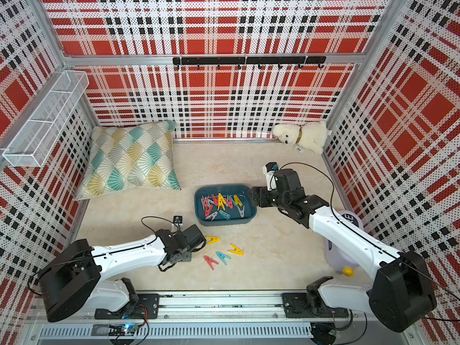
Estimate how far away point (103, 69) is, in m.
0.963
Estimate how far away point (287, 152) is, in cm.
119.4
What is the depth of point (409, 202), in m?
0.754
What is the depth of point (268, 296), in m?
0.784
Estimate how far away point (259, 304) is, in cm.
76.6
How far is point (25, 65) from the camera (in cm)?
74.3
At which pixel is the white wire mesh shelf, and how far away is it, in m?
(31, 145), 0.704 m
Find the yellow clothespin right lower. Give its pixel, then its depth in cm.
(237, 251), 86.0 cm
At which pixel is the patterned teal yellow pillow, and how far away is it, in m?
(141, 156), 0.952 m
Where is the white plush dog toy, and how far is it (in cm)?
(312, 137), 116.0 cm
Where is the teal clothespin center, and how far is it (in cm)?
(221, 256), 85.1 cm
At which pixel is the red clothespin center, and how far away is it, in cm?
(210, 261), 84.5 cm
